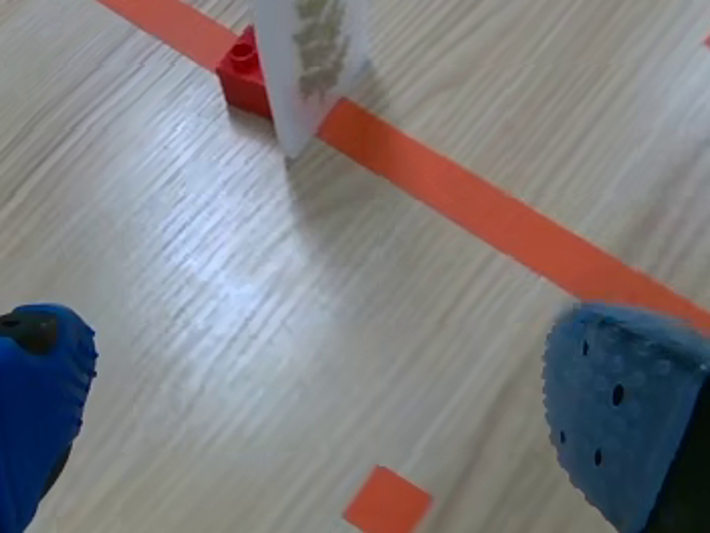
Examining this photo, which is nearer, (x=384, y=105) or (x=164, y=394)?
(x=164, y=394)

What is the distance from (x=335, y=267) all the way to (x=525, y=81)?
0.10 meters

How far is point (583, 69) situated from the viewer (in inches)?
12.19

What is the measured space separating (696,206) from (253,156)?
15.4 cm

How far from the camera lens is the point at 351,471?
243 millimetres

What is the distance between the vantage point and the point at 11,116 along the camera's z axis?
303 millimetres

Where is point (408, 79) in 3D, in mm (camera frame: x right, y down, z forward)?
(19, -70, 308)

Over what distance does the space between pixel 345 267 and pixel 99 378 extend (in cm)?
9.1

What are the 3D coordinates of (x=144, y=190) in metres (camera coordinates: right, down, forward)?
(-0.078, -0.028, 0.288)

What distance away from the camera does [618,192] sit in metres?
0.29

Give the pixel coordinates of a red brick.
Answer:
(249, 75)

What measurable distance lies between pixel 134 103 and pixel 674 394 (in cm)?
25.3

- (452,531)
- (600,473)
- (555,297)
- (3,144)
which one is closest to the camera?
(600,473)

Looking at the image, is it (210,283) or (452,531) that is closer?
(452,531)

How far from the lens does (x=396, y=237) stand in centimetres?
27.9

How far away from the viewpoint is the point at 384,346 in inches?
10.29

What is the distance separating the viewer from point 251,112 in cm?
30.3

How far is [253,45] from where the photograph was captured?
29.2 centimetres
